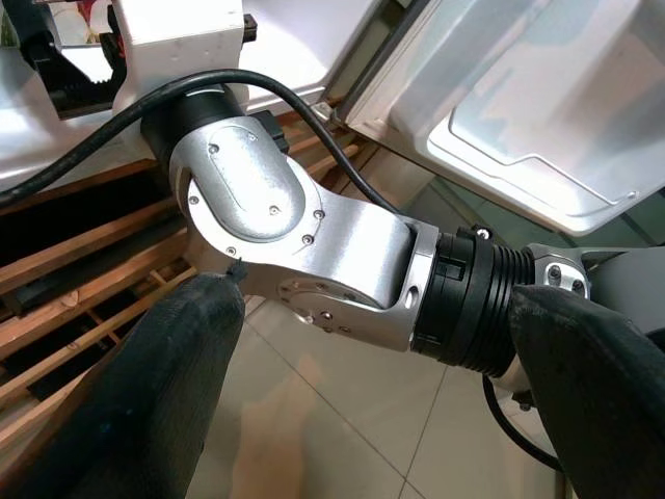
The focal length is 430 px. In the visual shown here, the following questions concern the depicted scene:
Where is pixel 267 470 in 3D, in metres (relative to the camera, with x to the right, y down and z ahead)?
(-0.137, 0.429, 0.827)

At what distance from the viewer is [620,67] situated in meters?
0.45

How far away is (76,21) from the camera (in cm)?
23.7

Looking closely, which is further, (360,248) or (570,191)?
(570,191)

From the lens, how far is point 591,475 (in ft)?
0.23

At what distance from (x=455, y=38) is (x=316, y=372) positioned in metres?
0.77

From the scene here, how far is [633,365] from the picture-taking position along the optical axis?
66 mm

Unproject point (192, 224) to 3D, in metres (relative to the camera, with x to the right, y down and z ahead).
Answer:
(-0.058, -0.011, 0.168)

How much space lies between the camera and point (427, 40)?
1.266ft

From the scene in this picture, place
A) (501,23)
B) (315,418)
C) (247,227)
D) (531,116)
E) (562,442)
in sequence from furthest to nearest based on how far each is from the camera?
1. (315,418)
2. (531,116)
3. (501,23)
4. (247,227)
5. (562,442)

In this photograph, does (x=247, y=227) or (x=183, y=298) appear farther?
(x=247, y=227)

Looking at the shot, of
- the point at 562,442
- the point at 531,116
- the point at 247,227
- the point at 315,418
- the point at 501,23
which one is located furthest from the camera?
the point at 315,418

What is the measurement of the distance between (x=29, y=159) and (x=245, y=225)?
114 mm

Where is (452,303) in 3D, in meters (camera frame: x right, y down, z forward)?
(0.047, 0.021, 0.173)

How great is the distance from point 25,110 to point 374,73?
308 millimetres

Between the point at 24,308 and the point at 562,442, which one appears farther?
the point at 24,308

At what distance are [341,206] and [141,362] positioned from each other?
12.8cm

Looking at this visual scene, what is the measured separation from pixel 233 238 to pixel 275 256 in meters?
0.02

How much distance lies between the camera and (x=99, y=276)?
24.9 cm

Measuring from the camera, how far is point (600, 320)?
0.08 m

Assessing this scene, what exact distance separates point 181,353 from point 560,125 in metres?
0.54

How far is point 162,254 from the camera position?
10.68 inches

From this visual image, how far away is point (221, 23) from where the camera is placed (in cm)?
16.1
